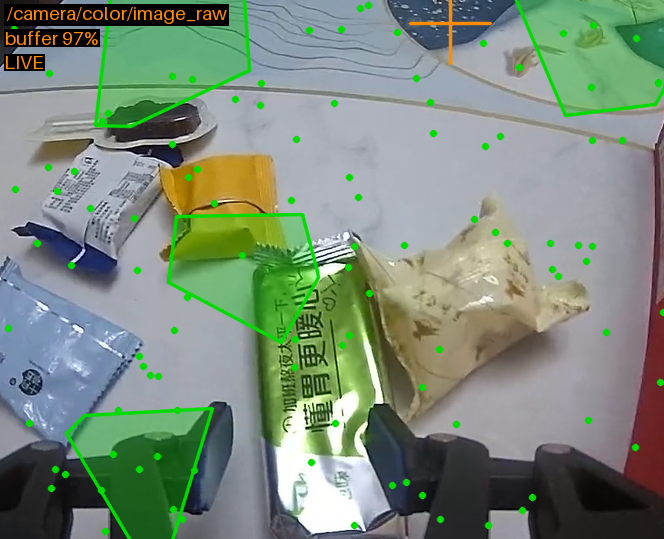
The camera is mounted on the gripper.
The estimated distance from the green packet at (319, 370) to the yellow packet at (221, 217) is 9.0 centimeters.
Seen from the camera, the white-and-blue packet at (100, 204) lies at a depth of 23.4 centimeters.
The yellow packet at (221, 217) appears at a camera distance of 22.0 centimeters.
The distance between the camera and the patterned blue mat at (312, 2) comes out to 34.2 centimeters.
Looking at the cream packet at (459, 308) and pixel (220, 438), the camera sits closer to pixel (220, 438).
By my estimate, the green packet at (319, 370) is 16.4 centimeters from the camera.
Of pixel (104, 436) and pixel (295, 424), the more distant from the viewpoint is pixel (104, 436).
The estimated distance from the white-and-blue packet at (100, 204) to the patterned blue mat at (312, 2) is 21.9 centimeters.
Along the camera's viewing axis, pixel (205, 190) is 22.6 centimeters out.
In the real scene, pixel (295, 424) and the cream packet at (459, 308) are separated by 6.5 centimeters, point to point.
